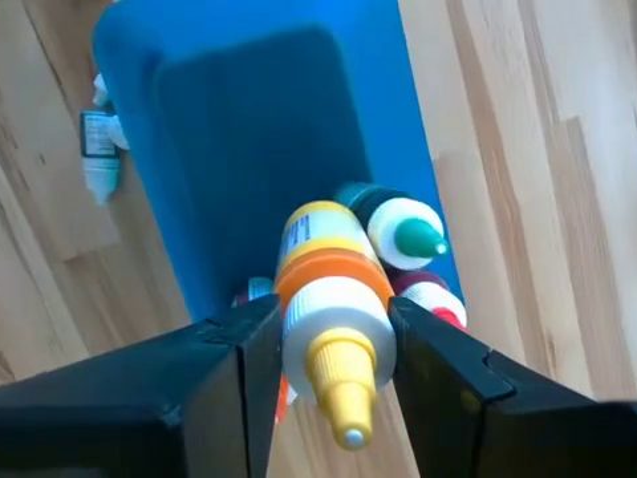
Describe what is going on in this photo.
A black gripper holds a bottle with a yellow tip and a white collar above a blue tray. Bottles with green and red tips are close beside it, and some tiny bottles lie to the left of the tray. Everything is seen from above against a light striped surface.
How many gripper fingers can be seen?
There are two gripper fingers.
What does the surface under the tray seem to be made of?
It seems to be made of wood.
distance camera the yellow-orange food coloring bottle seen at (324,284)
approximately 9.9 cm
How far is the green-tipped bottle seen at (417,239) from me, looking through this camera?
approximately 14.8 cm
